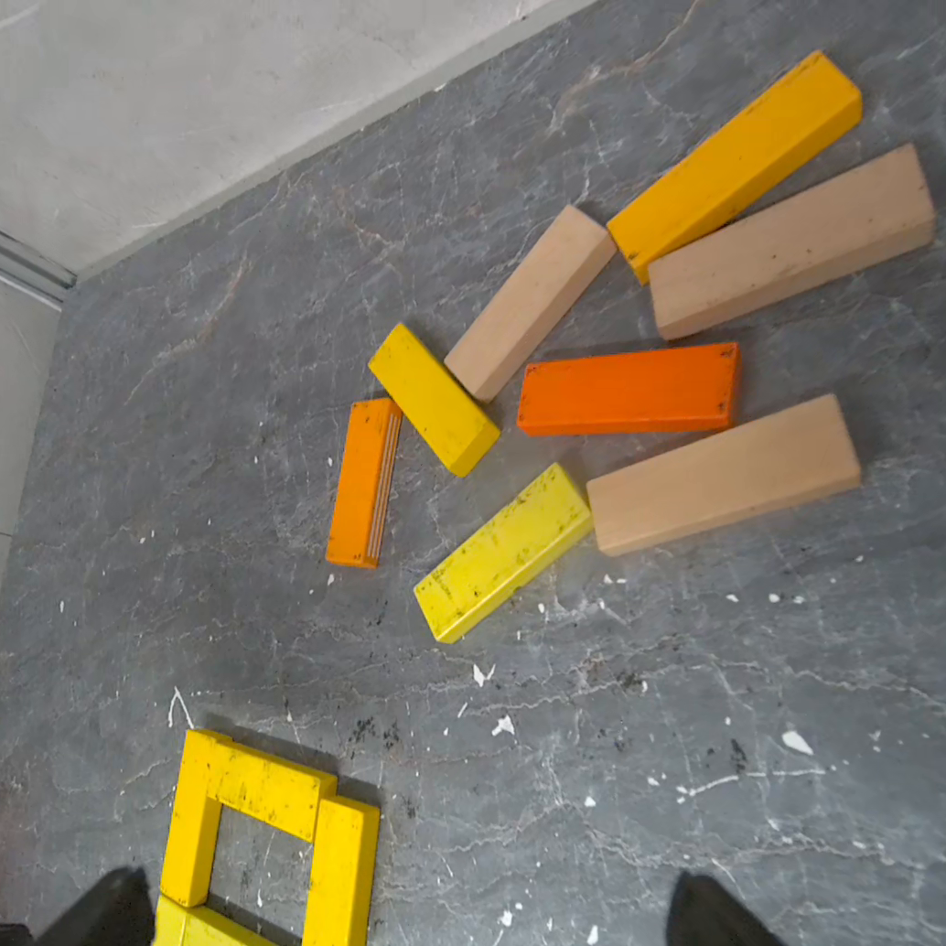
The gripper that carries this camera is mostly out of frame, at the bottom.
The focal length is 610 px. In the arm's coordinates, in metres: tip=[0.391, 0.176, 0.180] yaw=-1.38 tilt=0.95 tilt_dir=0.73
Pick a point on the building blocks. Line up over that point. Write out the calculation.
Building blocks: at (628, 386)
Spot straight below the gripper: (687, 819)
Offset right in the image ≈ 0.000 m
Offset up in the image ≈ 0.158 m
Image right, in the arm's axes = (cos(yaw), sin(yaw)) = (cos(-1.38), sin(-1.38)) = (0.190, -0.982)
Image up, in the arm's axes = (-sin(yaw), cos(yaw)) = (0.982, 0.190)
Move = offset right × image right + offset up × image up = 0.000 × (0.190, -0.982) + 0.158 × (0.982, 0.190) = (0.155, 0.030) m
Goal = tip + move = (0.391, 0.176) + (0.155, 0.030) = (0.546, 0.206) m
Length of the move = √(0.155² + 0.030²) = 0.158 m
Already lined up (within 0.02 m)? 0.158 ≥ 0.02, so no
